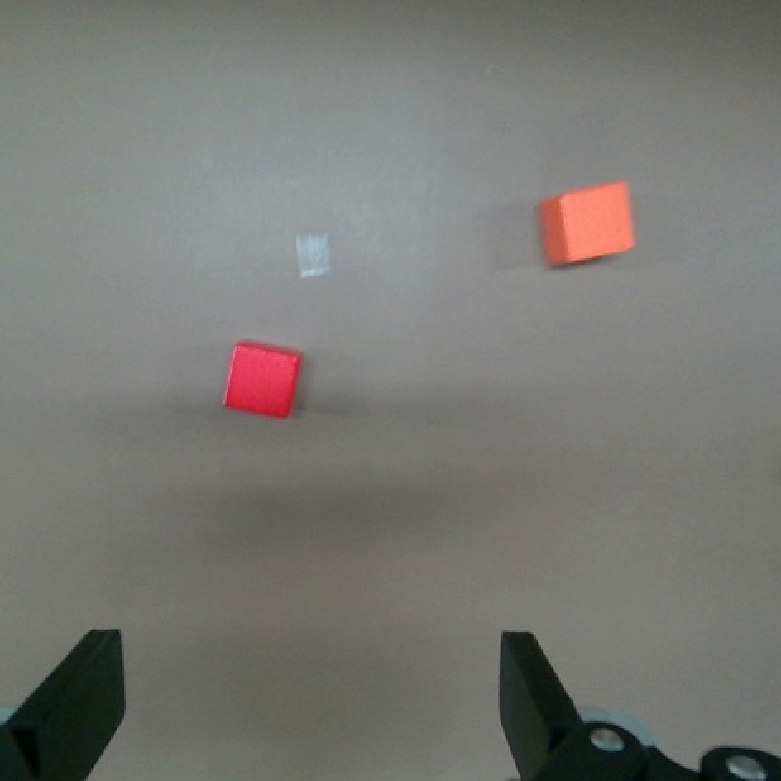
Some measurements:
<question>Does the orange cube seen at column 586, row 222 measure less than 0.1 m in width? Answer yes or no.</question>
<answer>Yes.</answer>
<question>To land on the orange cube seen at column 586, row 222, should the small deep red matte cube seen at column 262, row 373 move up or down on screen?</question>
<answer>up</answer>
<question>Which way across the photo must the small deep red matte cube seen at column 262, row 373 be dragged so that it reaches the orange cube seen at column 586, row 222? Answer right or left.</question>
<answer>right</answer>
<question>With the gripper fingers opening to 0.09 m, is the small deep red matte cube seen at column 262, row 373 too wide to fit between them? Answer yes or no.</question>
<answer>No.</answer>
